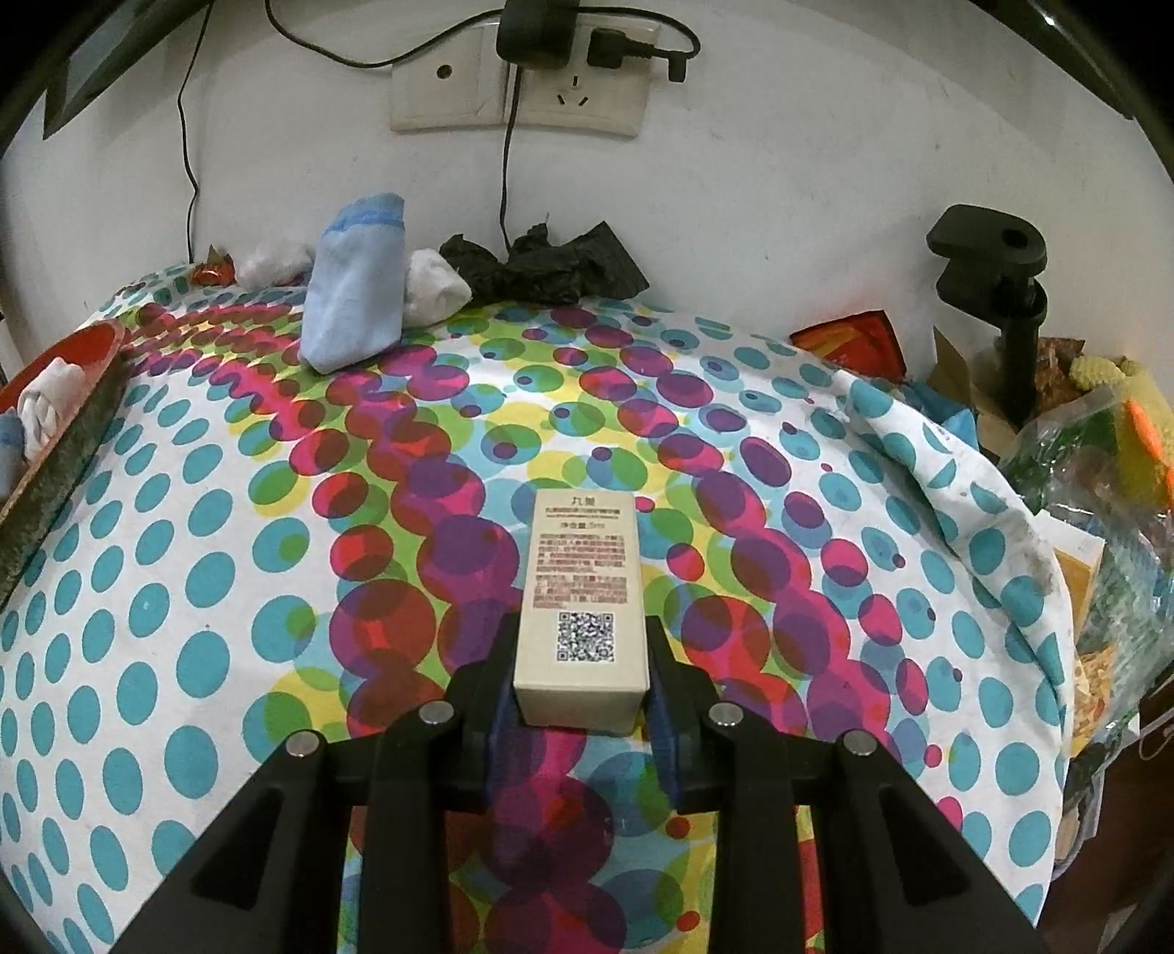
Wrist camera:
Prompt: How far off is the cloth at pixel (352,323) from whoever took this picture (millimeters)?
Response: Roughly 191 mm.

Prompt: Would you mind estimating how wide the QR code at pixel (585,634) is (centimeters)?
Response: 1.3 cm

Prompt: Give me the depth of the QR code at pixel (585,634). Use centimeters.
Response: Roughly 9.9 cm.

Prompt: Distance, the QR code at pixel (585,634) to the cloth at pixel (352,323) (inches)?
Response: roughly 7.5 in

